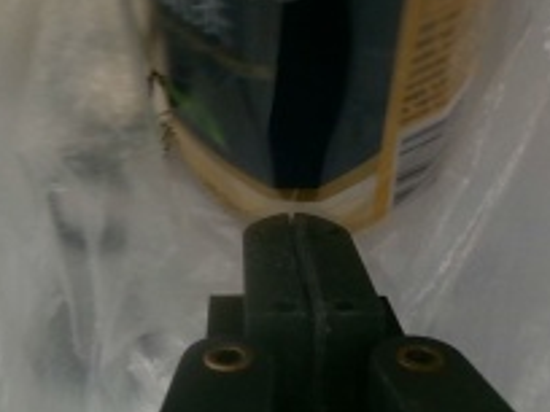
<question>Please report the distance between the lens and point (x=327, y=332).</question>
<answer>3.1 in</answer>
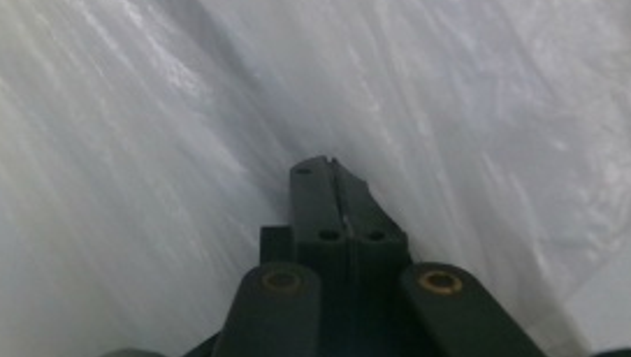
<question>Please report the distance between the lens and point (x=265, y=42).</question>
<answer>5.3 in</answer>
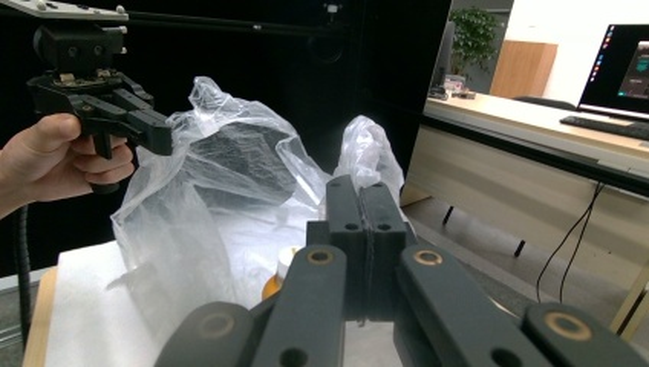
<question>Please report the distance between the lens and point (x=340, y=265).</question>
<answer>2.6 in</answer>
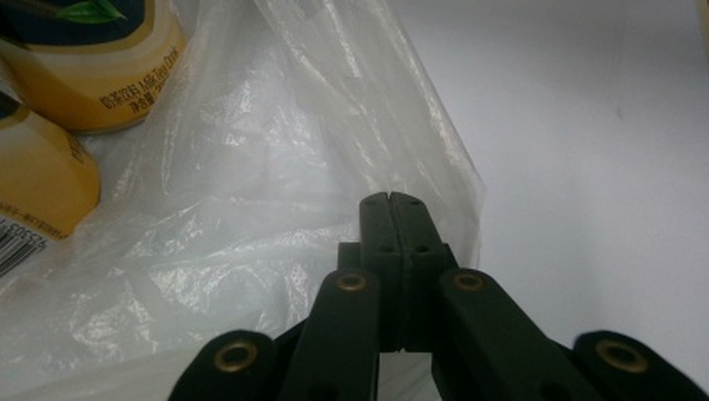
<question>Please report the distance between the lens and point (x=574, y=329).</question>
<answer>4.4 in</answer>
